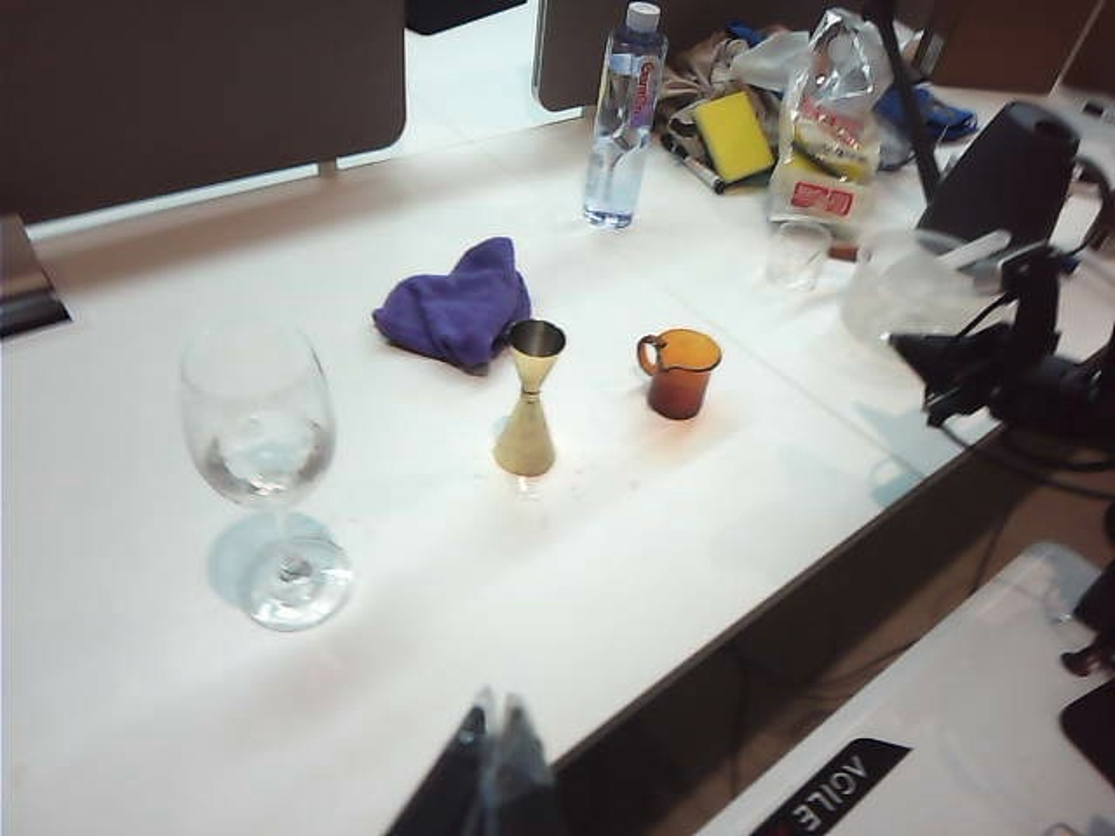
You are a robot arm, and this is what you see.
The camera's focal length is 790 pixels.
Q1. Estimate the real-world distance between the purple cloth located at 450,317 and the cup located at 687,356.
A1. about 21.9 centimeters

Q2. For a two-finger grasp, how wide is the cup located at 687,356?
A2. about 5.7 centimeters

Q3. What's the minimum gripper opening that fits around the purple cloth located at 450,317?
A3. about 12.8 centimeters

